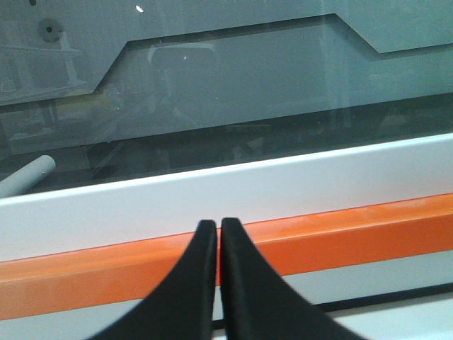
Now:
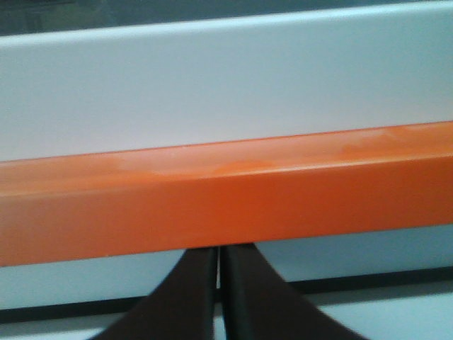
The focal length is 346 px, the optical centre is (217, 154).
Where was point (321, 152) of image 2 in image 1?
[270, 229]
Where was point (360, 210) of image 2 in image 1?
[290, 258]
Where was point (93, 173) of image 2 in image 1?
[154, 247]
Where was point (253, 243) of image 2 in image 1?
on the gripper
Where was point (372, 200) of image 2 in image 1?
[295, 253]
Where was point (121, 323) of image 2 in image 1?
on the gripper
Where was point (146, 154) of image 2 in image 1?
[180, 235]
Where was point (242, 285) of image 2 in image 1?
on the gripper
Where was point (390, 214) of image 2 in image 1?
[306, 260]
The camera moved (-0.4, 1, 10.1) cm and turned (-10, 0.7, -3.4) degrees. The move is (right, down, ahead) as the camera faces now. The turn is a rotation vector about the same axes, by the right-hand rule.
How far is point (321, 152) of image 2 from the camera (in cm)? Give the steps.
In image 1: (270, 229)
Lens distortion: small
With the camera's turn undone = (270, 229) rotated by (10, -0.7, 3.4) degrees = (262, 170)
Parallax in x = 262 - 321 = -59 px
Pixels from centre = 262 - 217 = 45 px
Depth = (focal length * move right - pixels from centre * move ahead) / parallax = (346 * (-0.4) - 45 * 10.1) / (-59) = (-138.4 - 454.5) / (-59) = -592.9 / (-59) = 10.0 cm
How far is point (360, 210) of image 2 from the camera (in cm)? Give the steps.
In image 1: (290, 258)
Lens distortion: small
With the camera's turn undone = (290, 258) rotated by (10, -0.7, 3.4) degrees = (279, 198)
Parallax in x = 279 - 360 = -81 px
Pixels from centre = 279 - 217 = 62 px
Depth = (focal length * move right - pixels from centre * move ahead) / parallax = (346 * (-0.4) - 62 * 10.1) / (-81) = (-138.4 - 626.2) / (-81) = -764.6 / (-81) = 9.4 cm
